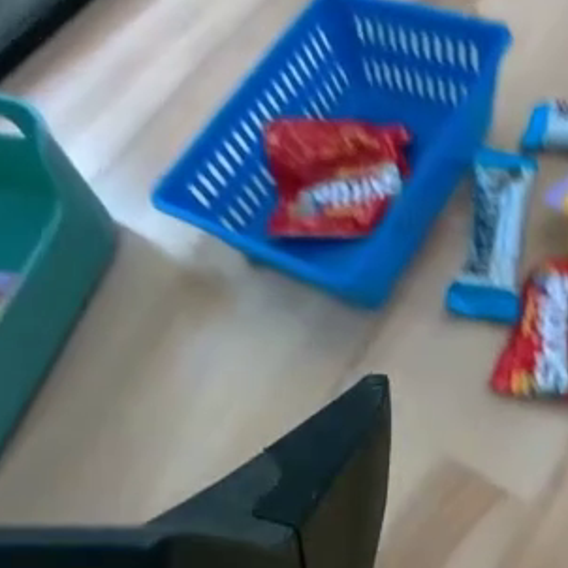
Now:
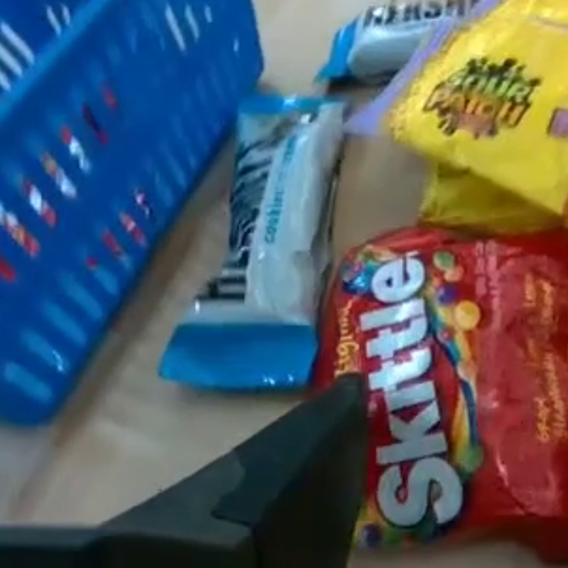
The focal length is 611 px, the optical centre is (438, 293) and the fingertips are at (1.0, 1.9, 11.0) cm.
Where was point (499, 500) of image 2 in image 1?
out of view
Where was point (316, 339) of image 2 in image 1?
[519, 304]
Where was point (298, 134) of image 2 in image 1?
[513, 189]
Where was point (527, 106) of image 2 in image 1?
out of view
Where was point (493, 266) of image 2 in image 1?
out of view
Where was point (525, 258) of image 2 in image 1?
out of view
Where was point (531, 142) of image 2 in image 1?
out of view
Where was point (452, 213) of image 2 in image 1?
out of view
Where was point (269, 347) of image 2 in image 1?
[496, 301]
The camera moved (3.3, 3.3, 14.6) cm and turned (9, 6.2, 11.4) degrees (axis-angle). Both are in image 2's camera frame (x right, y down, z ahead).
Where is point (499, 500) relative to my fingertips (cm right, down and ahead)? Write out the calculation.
Same point in image 1: out of view, so can't triangulate
Depth by eye ~ 9.6 cm
Right of the camera = (x - centre x) * depth / focal length = (499 - 438) * 9.6 / 611 = 1.0 cm
Down from the camera = (y - centre y) * depth / focal length = (500 - 293) * 9.6 / 611 = 3.3 cm
Offset = (right, down, depth) - fingertips = (1.0, 3.3, 9.6) - (1.0, 1.9, 11.0) = (0.0, 1.4, -1.4) cm
Would the fingertips close on that exact spot? yes
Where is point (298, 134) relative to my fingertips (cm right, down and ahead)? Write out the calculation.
Same point in image 1: (513, 189)
Lens distortion: small
Without the rotation = (513, 189) rotated by (-9, -6.2, -11.4) degrees = (434, 280)
Disparity in y = 280 - 134 = 146 px
Pixels from centre = 280 - 293 = -13 px
Depth = (focal length * move down - pixels from centre * move ahead) / disparity = (611 * 3.3 - (-13) * 14.6) / 146 = (2016.3 - (-189.8)) / 146 = 2206.1 / 146 = 15.1 cm
Right of the camera = (x - centre x) * depth / focal length = (298 - 438) * 15.1 / 611 = -3.5 cm
Down from the camera = (y - centre y) * depth / focal length = (134 - 293) * 15.1 / 611 = -3.9 cm
Offset = (right, down, depth) - fingertips = (-3.5, -3.9, 15.1) - (1.0, 1.9, 11.0) = (-4.5, -5.8, 4.1) cm
Would the fingertips close on that exact spot? no
